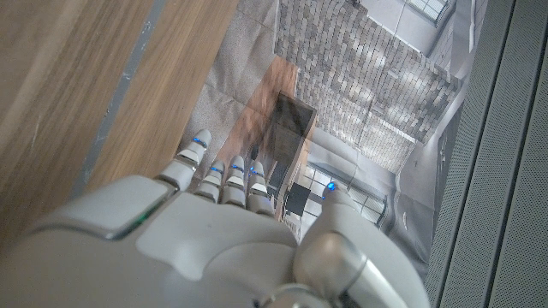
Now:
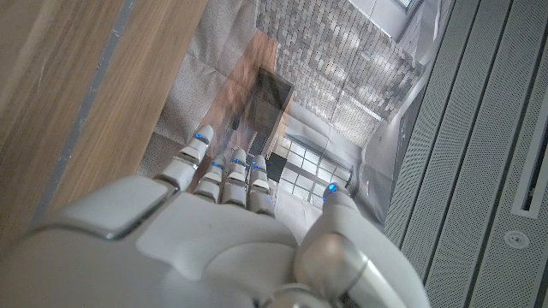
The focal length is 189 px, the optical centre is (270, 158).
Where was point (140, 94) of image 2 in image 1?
[155, 132]
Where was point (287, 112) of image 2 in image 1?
[309, 138]
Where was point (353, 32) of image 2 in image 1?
[377, 50]
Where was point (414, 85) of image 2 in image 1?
[451, 101]
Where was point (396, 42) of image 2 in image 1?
[427, 57]
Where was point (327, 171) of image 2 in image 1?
[357, 202]
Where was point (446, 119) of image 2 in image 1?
[486, 133]
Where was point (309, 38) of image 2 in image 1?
[330, 60]
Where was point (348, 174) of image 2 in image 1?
[381, 206]
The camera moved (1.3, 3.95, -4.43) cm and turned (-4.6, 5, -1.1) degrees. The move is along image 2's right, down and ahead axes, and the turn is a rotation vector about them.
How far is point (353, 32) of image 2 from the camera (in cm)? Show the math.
In image 1: (377, 50)
Lens distortion: small, but non-square pixels can throw off triangulation
Estimated depth ≈ 67.6 cm
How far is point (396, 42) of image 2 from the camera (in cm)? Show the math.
In image 1: (427, 57)
Lens distortion: small, but non-square pixels can throw off triangulation
Estimated depth ≈ 73.3 cm
